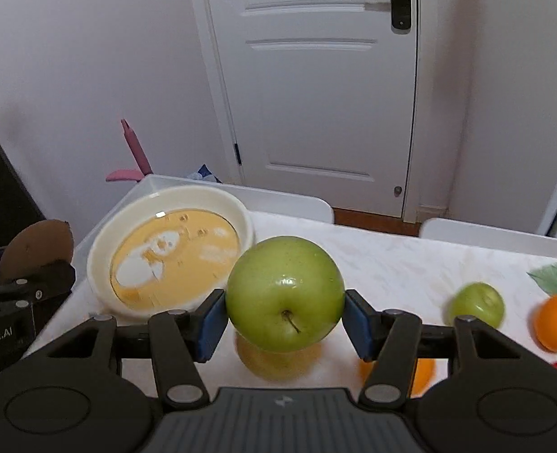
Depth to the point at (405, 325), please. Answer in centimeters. 8.9 cm
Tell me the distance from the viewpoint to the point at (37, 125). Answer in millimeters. 649 mm
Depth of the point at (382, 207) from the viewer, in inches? 56.7 in
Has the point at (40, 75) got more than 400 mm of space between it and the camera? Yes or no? Yes
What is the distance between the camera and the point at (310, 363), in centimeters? 27.6 cm
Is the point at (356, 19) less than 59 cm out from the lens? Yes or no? No
